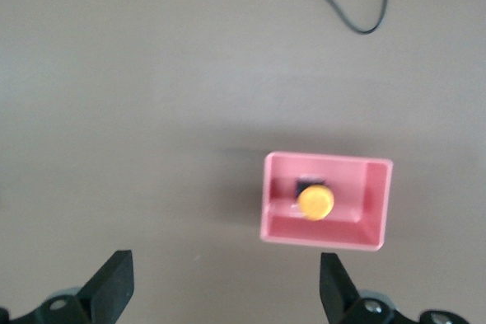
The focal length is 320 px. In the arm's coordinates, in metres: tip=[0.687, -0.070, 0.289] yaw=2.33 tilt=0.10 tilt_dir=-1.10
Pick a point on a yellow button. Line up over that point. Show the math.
Yellow button: at (315, 200)
Spot straight below the gripper: (261, 168)
Error right in the image: about 0.066 m
Error up in the image: about -0.023 m
Image right, in the arm's axes = (cos(yaw), sin(yaw)) = (cos(2.33), sin(2.33)) = (-0.688, 0.725)
Image up, in the arm's axes = (-sin(yaw), cos(yaw)) = (-0.725, -0.688)
Move = error right * image right + error up * image up = 0.066 * (-0.688, 0.725) + (-0.023) * (-0.725, -0.688) = (-0.029, 0.064) m
Goal = tip + move = (0.687, -0.070) + (-0.029, 0.064) = (0.658, -0.006) m
Distance to move = sqrt((-0.029)^2 + 0.064^2) = 0.070 m
Lined up already (within 0.02 m)? 0.070 >= 0.02, so no
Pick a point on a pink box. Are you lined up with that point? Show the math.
Pink box: at (357, 180)
Spot straight below the gripper: (261, 168)
Error right in the image: about 0.134 m
Error up in the image: about -0.017 m
Image right, in the arm's axes = (cos(yaw), sin(yaw)) = (cos(2.33), sin(2.33)) = (-0.688, 0.725)
Image up, in the arm's axes = (-sin(yaw), cos(yaw)) = (-0.725, -0.688)
Move = error right * image right + error up * image up = 0.134 * (-0.688, 0.725) + (-0.017) * (-0.725, -0.688) = (-0.080, 0.109) m
Goal = tip + move = (0.687, -0.070) + (-0.080, 0.109) = (0.607, 0.039) m
Distance to move = sqrt((-0.080)^2 + 0.109^2) = 0.135 m
Lined up (within 0.02 m)? 0.135 >= 0.02, so no
